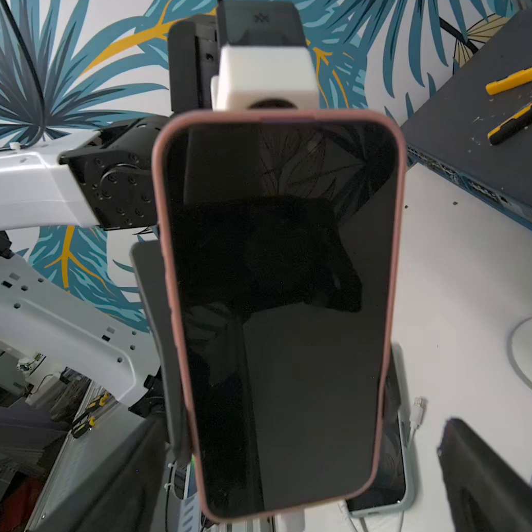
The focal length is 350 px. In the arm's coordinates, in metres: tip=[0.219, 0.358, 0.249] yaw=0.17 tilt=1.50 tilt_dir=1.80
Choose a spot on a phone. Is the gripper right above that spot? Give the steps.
Phone: pixel (279, 186)
Spot straight below the gripper: below the image
Gap right in the image ≈ 0.026 m
Gap up in the image ≈ 0.038 m
Image right, in the arm's axes = (cos(yaw), sin(yaw)) = (cos(0.17), sin(0.17)) = (0.986, 0.169)
Image up, in the arm's axes = (-sin(yaw), cos(yaw)) = (-0.169, 0.986)
Move = gap right × image right + gap up × image up = 0.026 × (0.986, 0.169) + 0.038 × (-0.169, 0.986) = (0.019, 0.042) m
Goal = tip + move = (0.219, 0.358) + (0.019, 0.042) = (0.238, 0.400) m
Distance to move = √(0.019² + 0.042²) = 0.046 m
Lined up (within 0.02 m)? 0.046 ≥ 0.02, so no
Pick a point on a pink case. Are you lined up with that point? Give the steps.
Pink case: pixel (293, 116)
Spot straight below the gripper: below the image
Gap right in the image ≈ 0.040 m
Gap up in the image ≈ 0.042 m
Image right, in the arm's axes = (cos(yaw), sin(yaw)) = (cos(0.17), sin(0.17)) = (0.986, 0.169)
Image up, in the arm's axes = (-sin(yaw), cos(yaw)) = (-0.169, 0.986)
Move = gap right × image right + gap up × image up = 0.040 × (0.986, 0.169) + 0.042 × (-0.169, 0.986) = (0.032, 0.048) m
Goal = tip + move = (0.219, 0.358) + (0.032, 0.048) = (0.251, 0.406) m
Distance to move = √(0.032² + 0.048²) = 0.058 m
Lined up (within 0.02 m)? 0.058 ≥ 0.02, so no
